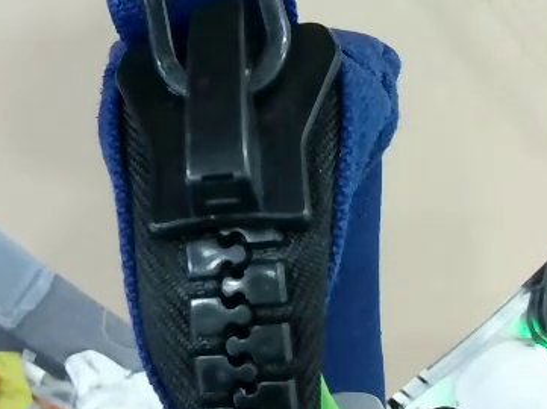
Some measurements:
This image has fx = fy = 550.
Operator: What depth would a depth sensor at the camera report for the surface at (x=297, y=64)? No need to be exact. Answer in a sentence.
Robot: Judging by eye, the surface at (x=297, y=64) is 84 mm from the camera.
Operator: the depth at the surface at (x=484, y=70)? No need to be exact. Answer in a sentence.
Robot: The surface at (x=484, y=70) has a depth from the camera of 387 mm.
Operator: distance between the surface at (x=193, y=305) and the surface at (x=428, y=402)? No need to be exact. Answer in a sentence.
Robot: From the surface at (x=193, y=305) to the surface at (x=428, y=402) it is 701 mm.
